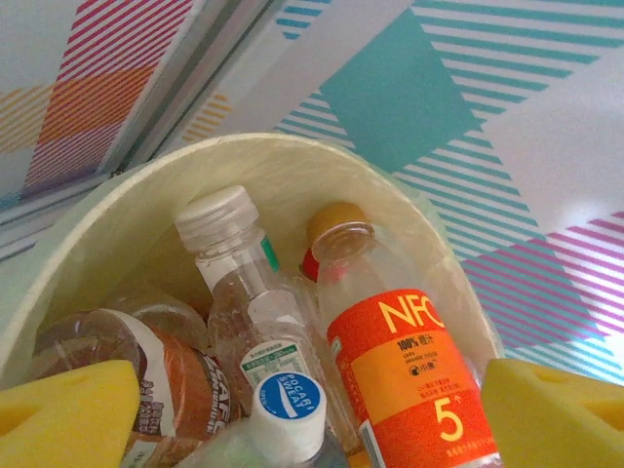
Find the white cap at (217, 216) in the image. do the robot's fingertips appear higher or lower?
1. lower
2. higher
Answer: 1
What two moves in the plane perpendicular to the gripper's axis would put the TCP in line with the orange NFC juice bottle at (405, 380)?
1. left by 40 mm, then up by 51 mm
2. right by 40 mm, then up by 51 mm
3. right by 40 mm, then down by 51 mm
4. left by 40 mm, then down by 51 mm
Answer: 3
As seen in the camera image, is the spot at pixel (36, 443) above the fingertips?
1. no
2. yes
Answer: 1
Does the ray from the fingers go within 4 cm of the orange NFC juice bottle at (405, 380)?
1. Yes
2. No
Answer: 2
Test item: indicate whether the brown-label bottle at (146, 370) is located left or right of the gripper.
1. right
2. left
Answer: 2
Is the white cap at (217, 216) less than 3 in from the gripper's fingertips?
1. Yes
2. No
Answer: 2
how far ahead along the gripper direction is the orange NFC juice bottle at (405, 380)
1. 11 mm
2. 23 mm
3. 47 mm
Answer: 3
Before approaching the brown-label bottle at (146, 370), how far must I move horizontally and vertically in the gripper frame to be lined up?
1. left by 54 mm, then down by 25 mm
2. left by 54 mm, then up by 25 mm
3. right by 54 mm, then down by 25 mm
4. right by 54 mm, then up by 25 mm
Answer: 1
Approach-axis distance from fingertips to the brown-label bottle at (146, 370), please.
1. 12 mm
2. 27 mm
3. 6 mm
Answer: 2
